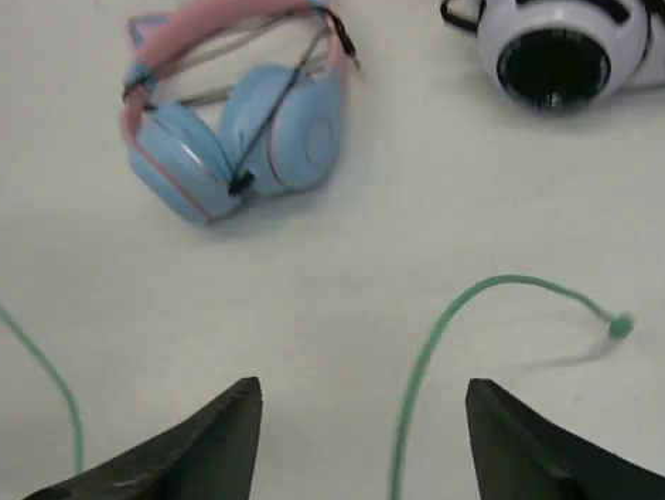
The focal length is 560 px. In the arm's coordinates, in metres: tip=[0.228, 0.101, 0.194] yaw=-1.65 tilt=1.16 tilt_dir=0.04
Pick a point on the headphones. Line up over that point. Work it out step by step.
Headphones: pixel (275, 143)
Where the gripper would land: (449, 437)
Gap right in the image ≈ -0.091 m
Gap up in the image ≈ 0.173 m
Image right, in the arm's axes = (cos(yaw), sin(yaw)) = (cos(-1.65), sin(-1.65)) = (-0.079, -0.997)
Image up, in the arm's axes = (-sin(yaw), cos(yaw)) = (0.997, -0.079)
Move = gap right × image right + gap up × image up = -0.091 × (-0.079, -0.997) + 0.173 × (0.997, -0.079) = (0.180, 0.077) m
Target = tip + move = (0.228, 0.101) + (0.180, 0.077) = (0.408, 0.178) m
Length of the move = √(0.180² + 0.077²) = 0.196 m
Already lined up (within 0.02 m)? 0.196 ≥ 0.02, so no
